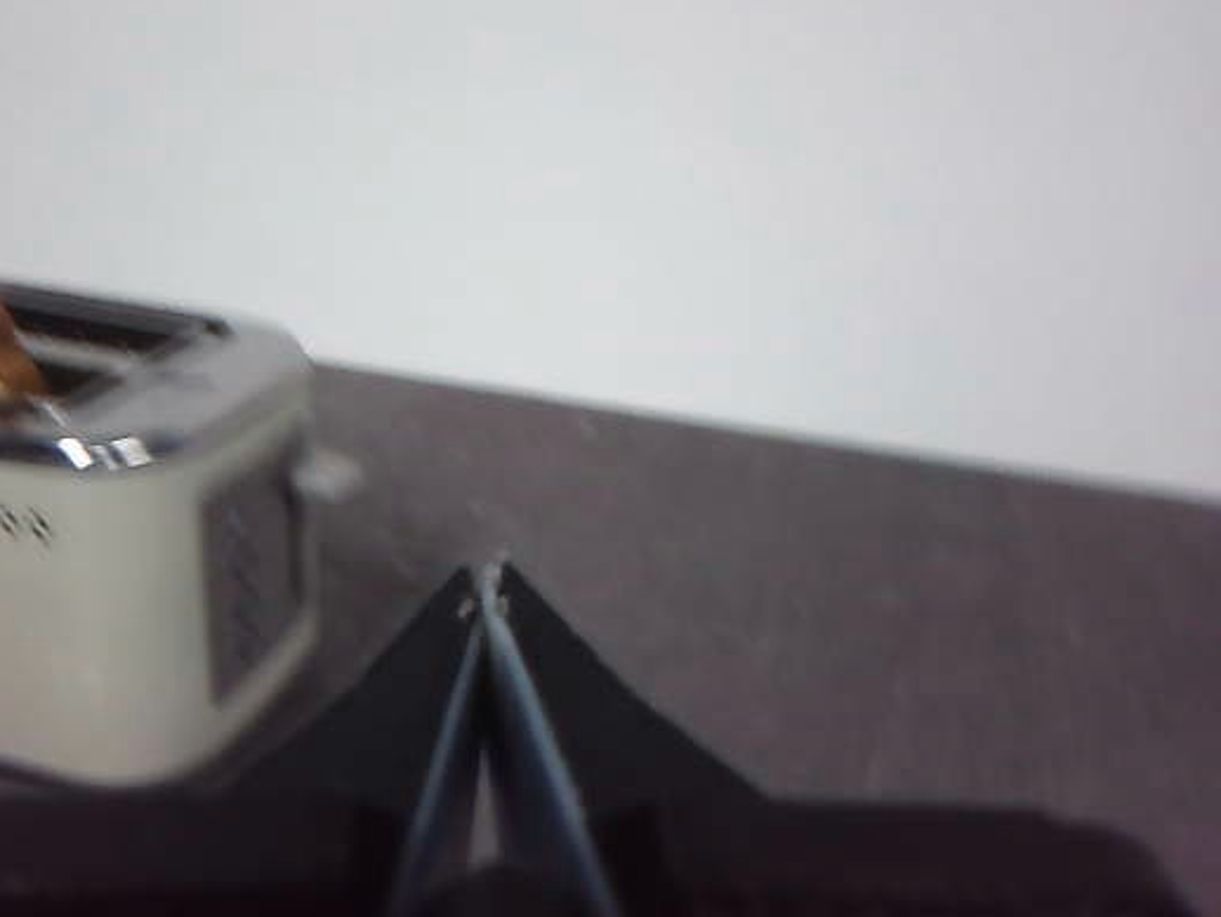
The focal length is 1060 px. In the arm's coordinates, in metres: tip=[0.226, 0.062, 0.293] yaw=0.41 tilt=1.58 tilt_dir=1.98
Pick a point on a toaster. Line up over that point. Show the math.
Toaster: at (8, 536)
Spot straight below the gripper: below the picture
Gap right in the picture ≈ -0.168 m
Gap up in the picture ≈ 0.248 m
Picture right, in the arm's axes = (cos(yaw), sin(yaw)) = (cos(0.41), sin(0.41)) = (0.917, 0.399)
Picture up, in the arm's axes = (-sin(yaw), cos(yaw)) = (-0.399, 0.917)
Move = gap right × picture right + gap up × picture up = -0.168 × (0.917, 0.399) + 0.248 × (-0.399, 0.917) = (-0.253, 0.160) m
Target = tip + move = (0.226, 0.062) + (-0.253, 0.160) = (-0.027, 0.222) m
Distance to move = √((-0.253)² + 0.160²) = 0.299 m
Already lined up (within 0.02 m)? 0.299 ≥ 0.02, so no
